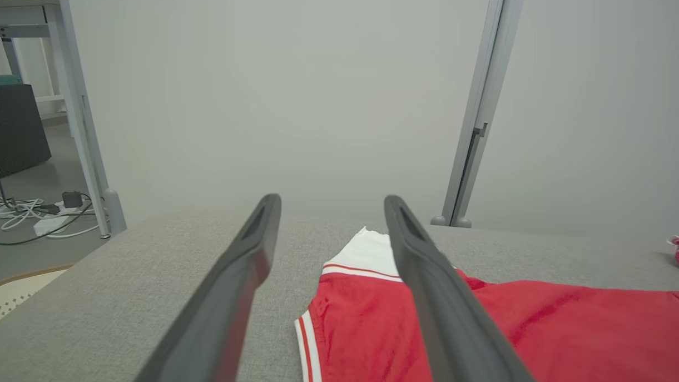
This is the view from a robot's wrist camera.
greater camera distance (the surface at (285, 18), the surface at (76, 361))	the surface at (285, 18)
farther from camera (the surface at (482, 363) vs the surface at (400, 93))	the surface at (400, 93)
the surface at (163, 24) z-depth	0.636 meters
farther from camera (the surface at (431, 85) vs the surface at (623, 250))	the surface at (431, 85)
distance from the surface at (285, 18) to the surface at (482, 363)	0.721 meters
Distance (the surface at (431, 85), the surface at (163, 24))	0.666 meters
